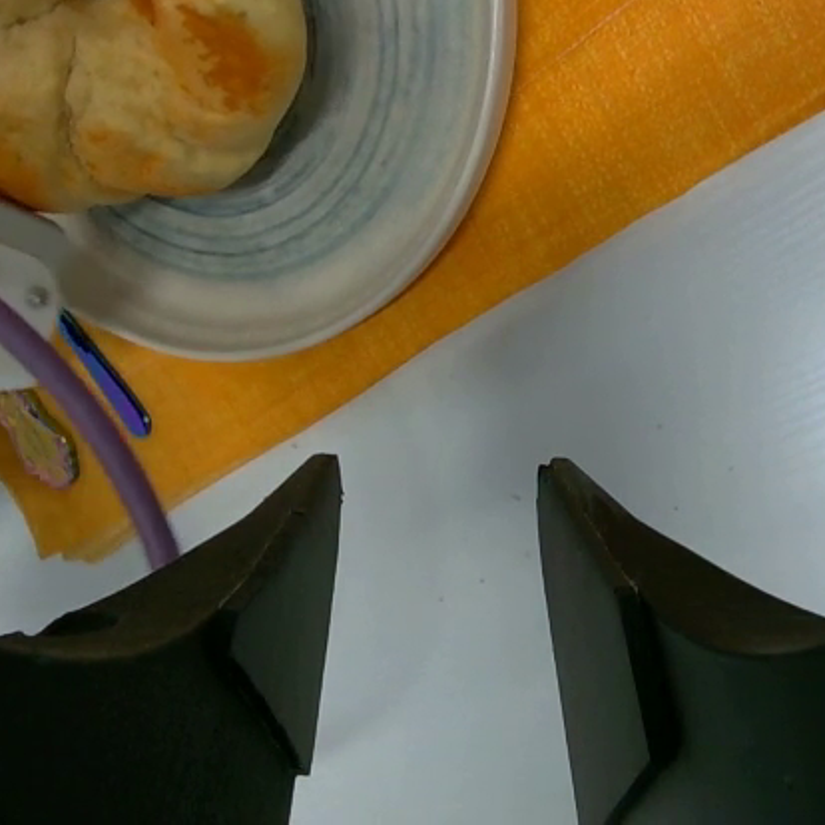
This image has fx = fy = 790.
Operator: Would a 4.1 centimetres advance of the TCP along its approach vector fall short of the bread @ column 68, row 98?
Robot: yes
Operator: Is the plate @ column 260, row 268 on the gripper's right or left side?
Robot: left
Operator: What's the sideways correction so the jaws line up with the bread @ column 68, row 98? (Unit: cm) Count left as positive.
Robot: 8.7
